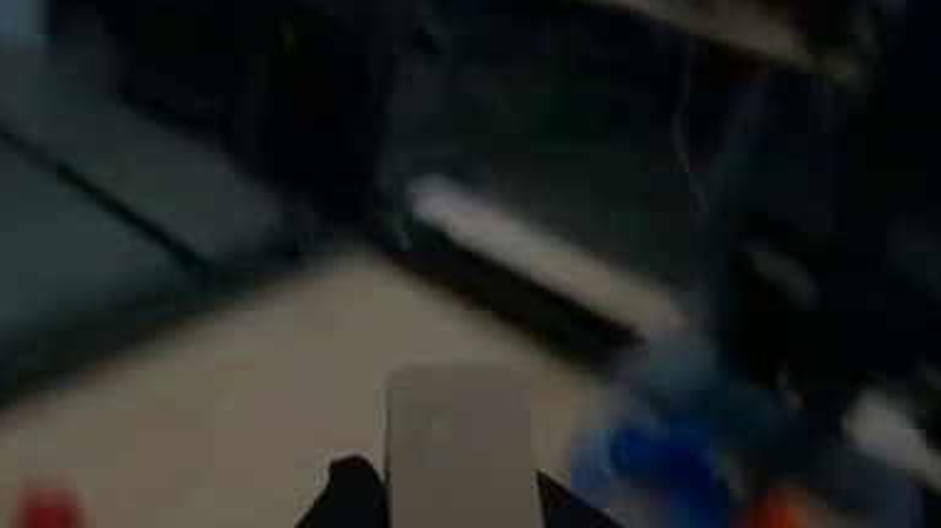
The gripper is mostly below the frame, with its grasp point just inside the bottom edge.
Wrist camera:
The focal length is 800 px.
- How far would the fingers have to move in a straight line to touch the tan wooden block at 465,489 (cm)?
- ~2.8cm
